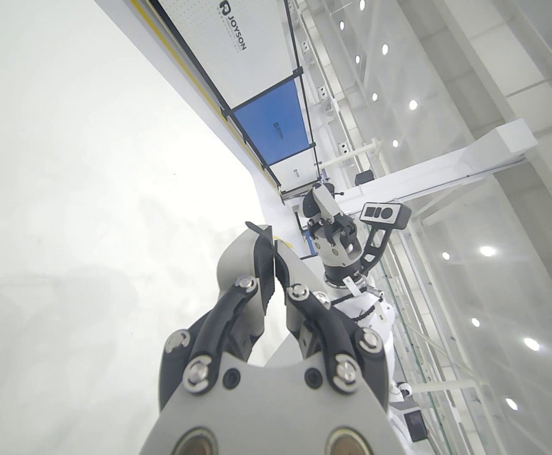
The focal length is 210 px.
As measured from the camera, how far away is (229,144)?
2268 mm

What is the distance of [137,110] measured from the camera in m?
0.282

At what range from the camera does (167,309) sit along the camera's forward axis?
0.232 meters

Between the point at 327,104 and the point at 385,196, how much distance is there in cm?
367.7

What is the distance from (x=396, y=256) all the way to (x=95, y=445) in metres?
6.141

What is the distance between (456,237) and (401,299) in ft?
7.006

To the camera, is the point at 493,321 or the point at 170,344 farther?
the point at 493,321

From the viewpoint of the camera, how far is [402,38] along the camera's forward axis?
3738mm

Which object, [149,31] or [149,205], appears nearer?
[149,205]

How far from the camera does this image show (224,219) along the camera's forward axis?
0.442 metres

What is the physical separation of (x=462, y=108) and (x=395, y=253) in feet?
10.779

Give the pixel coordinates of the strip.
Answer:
[261, 230]

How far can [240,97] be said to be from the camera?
2146mm

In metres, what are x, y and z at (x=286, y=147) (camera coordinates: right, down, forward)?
(0.204, -1.452, 3.008)

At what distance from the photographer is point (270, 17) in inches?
60.40

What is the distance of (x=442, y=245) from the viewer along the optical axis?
4343 millimetres

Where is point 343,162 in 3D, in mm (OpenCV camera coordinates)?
(1930, -2126, 5257)

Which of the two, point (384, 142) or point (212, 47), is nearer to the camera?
point (212, 47)
